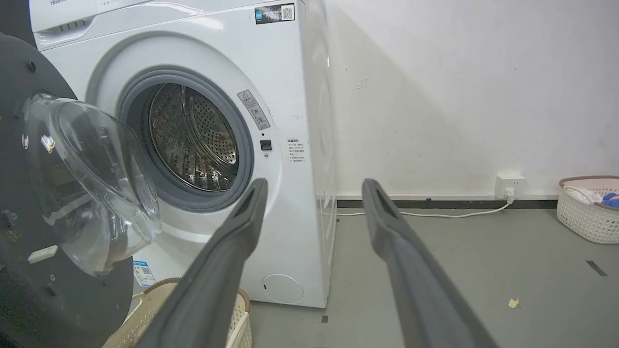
1. If you measured from the camera, would the spot at pixel <499, 209> or the spot at pixel <415, 28> be closer?
spot at pixel <415, 28>
2. The spot at pixel <316, 219> — depth (inches)? Digits only.
20.2
3. What depth would a depth sensor at the camera report for the spot at pixel <503, 198> (inches)? Digits only.
35.9
4. I'd like the distance from the camera to the spot at pixel <520, 333>. I need it in inches. Digits only.
20.7
5. distance from camera to the spot at pixel <325, 169> (inches)? Digits only.
25.6
6. I'd like the distance from the camera to the spot at pixel <524, 27>. I need it in inches. Digits only.
28.3
7. what is distance between the spot at pixel <316, 219> and the spot at pixel <325, 169>
I need it in inches. Digits only.
7.0
